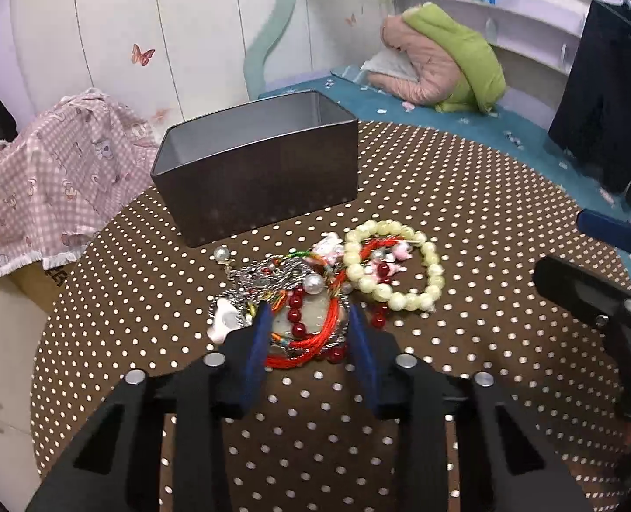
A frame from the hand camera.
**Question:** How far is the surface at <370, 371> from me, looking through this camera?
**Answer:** Its depth is about 8.0 centimeters.

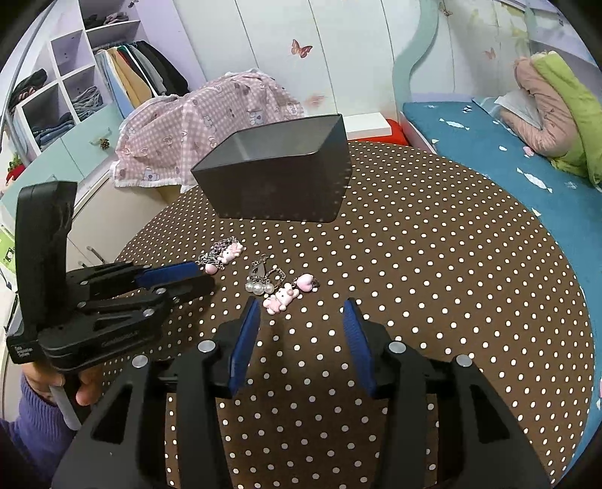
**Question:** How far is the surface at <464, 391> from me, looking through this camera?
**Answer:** Its depth is about 4.7 centimeters.

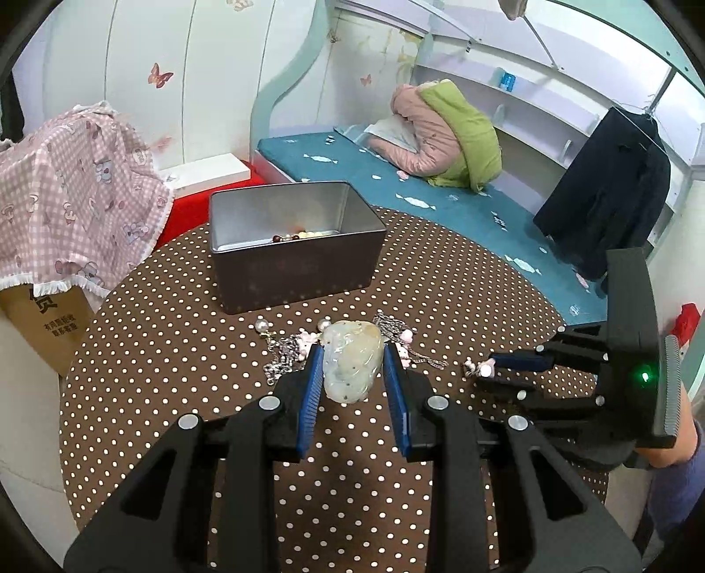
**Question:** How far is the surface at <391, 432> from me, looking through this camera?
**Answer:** Its depth is about 17.0 centimeters.

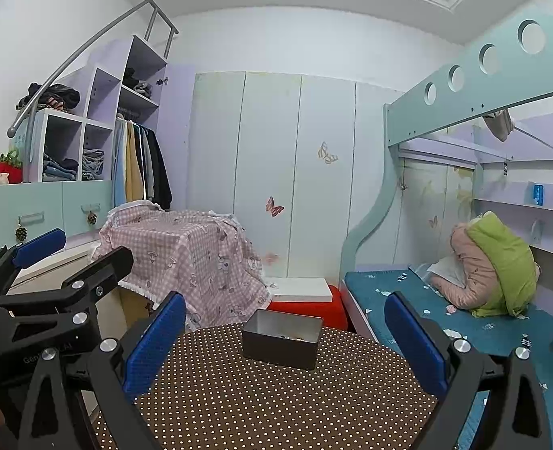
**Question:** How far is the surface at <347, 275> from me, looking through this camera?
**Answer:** Its depth is about 167.0 centimeters.

